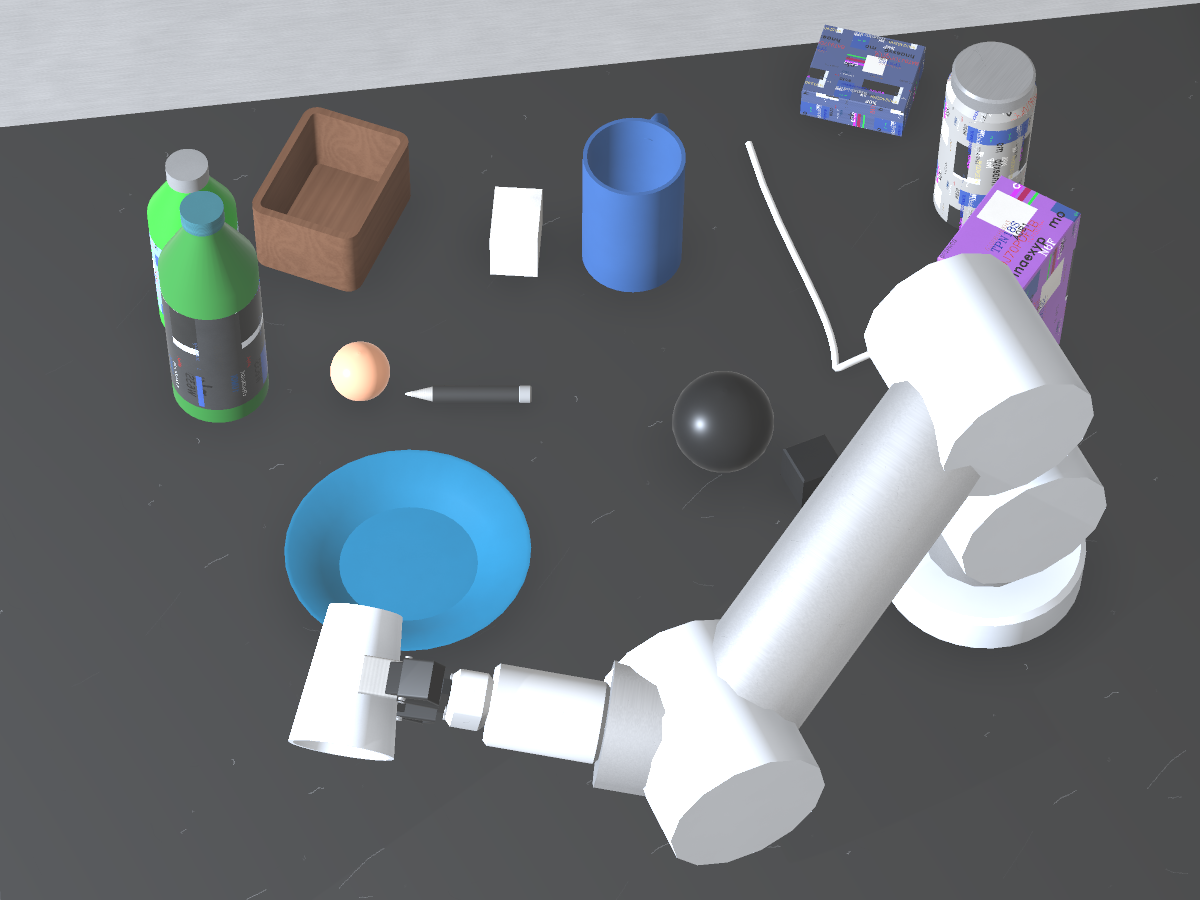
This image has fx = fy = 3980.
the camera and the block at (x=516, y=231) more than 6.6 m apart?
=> Nope.
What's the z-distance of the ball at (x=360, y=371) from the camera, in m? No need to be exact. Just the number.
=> 2.8
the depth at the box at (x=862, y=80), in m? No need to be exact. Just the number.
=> 3.0
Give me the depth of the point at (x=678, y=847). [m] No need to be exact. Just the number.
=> 2.5
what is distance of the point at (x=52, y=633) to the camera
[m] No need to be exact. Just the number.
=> 2.7
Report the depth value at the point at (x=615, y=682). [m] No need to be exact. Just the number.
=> 2.5
